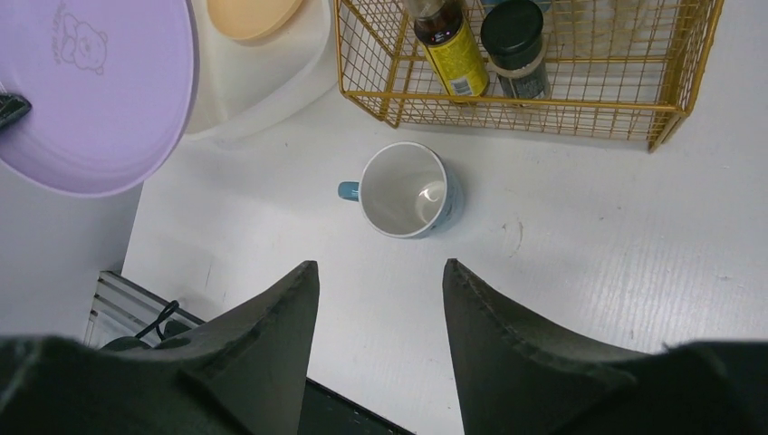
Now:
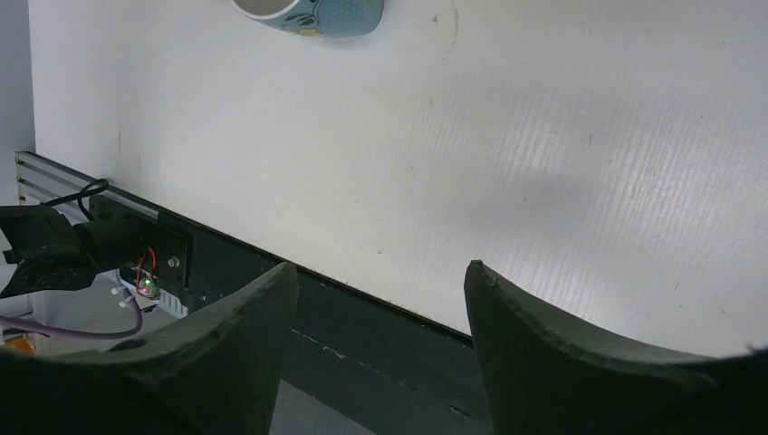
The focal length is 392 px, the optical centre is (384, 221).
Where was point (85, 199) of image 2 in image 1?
[162, 325]
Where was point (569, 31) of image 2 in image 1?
[609, 252]
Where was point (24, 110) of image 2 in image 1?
[118, 236]
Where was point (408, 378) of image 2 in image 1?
out of view
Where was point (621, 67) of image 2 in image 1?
[651, 284]
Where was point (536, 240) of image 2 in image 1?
hidden
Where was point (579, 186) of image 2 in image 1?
hidden
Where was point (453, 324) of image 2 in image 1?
out of view
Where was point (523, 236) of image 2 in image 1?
hidden
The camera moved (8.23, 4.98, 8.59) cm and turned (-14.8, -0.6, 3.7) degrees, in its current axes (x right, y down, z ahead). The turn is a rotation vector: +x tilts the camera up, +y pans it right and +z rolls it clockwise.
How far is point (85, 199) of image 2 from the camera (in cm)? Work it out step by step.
Match in image 1: (162, 325)
Lens distortion: small
Corrected for the turn = (162, 325) rotated by (14.8, 0.6, -3.7) degrees = (179, 234)
Parallax in x = 179 - 85 = 94 px
Pixels from centre = 179 - 384 = -205 px
Depth = (focal length * move right - pixels from centre * move ahead) / parallax = (392 * 8.23 - (-205) * 8.59) / 94 = (3226.16 - (-1760.95)) / 94 = 4987.11 / 94 = 53.1 cm
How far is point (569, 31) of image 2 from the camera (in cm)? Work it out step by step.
Match in image 1: (609, 252)
Lens distortion: small
Corrected for the turn = (609, 252) rotated by (14.8, 0.6, -3.7) degrees = (617, 135)
Parallax in y = 135 - 31 = 104 px
Pixels from centre = 135 - 221 = -86 px
Depth = (focal length * move down - pixels from centre * move ahead) / parallax = (392 * 4.98 - (-86) * 8.59) / 104 = (1952.16 - (-738.74)) / 104 = 2690.9 / 104 = 25.9 cm
